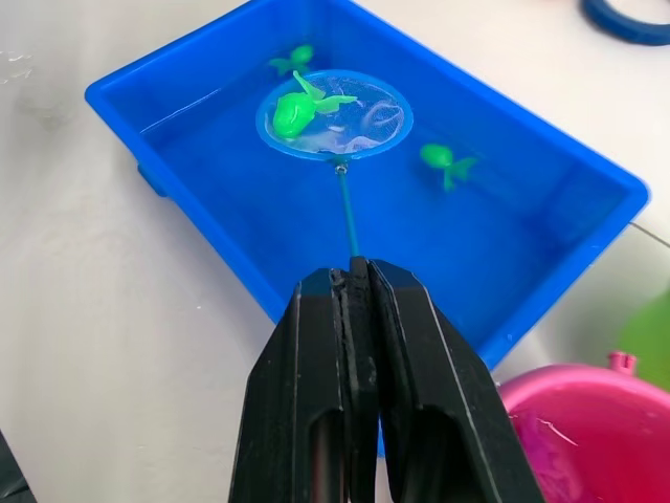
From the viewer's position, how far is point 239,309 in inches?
10.44

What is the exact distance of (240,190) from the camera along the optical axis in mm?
296

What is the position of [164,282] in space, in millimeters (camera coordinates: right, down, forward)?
(-116, 23, 280)

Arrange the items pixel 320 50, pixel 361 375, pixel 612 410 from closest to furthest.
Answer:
pixel 361 375
pixel 612 410
pixel 320 50

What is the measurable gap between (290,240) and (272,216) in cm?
2.3

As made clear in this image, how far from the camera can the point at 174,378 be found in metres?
0.25

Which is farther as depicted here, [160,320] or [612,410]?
[160,320]

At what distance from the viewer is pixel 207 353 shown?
256 millimetres

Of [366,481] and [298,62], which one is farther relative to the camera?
[298,62]

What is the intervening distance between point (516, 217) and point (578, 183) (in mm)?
44

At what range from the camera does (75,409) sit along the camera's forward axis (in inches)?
9.66

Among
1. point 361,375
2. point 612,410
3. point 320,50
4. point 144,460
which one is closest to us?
point 361,375

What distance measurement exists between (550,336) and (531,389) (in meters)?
0.08

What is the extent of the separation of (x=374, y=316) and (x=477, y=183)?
0.748 feet

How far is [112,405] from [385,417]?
0.24 meters

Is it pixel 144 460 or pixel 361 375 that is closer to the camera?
pixel 361 375

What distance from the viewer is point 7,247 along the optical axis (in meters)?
0.30

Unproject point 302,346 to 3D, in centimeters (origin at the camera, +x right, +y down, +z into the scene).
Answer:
(-0.5, 1.5, 6.3)

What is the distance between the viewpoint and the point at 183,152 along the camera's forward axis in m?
0.31

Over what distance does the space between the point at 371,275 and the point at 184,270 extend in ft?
0.74

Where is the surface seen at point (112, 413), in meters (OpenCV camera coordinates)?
(-0.133, 0.099, 0.243)

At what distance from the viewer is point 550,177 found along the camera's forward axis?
9.65 inches

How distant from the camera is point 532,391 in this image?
0.16 m
